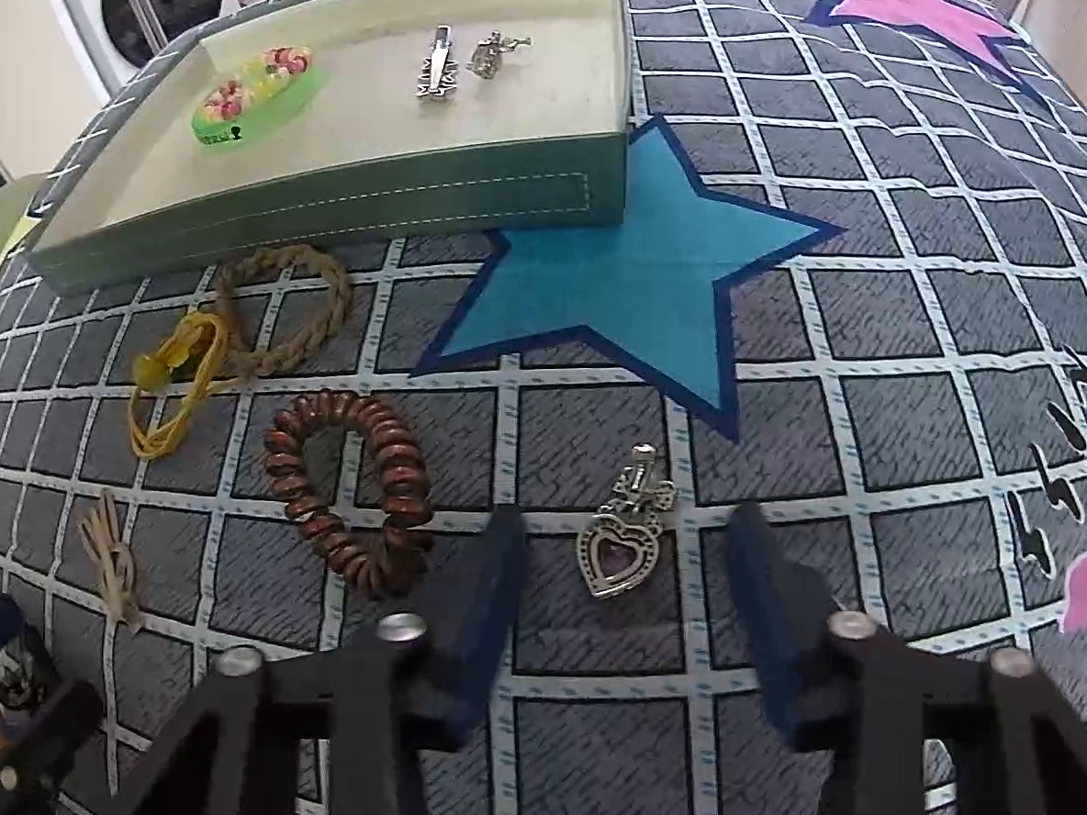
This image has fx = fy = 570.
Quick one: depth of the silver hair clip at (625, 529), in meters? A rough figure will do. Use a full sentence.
Measured from the camera, the silver hair clip at (625, 529) is 0.13 meters away.

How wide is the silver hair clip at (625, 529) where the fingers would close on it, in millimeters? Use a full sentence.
Edge to edge, the silver hair clip at (625, 529) spans 16 millimeters.

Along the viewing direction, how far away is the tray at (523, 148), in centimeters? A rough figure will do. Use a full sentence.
The z-distance from the camera to the tray at (523, 148) is 15 centimeters.

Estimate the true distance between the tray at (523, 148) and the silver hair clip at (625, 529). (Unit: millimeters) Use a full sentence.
The direct distance between the tray at (523, 148) and the silver hair clip at (625, 529) works out to 106 millimeters.

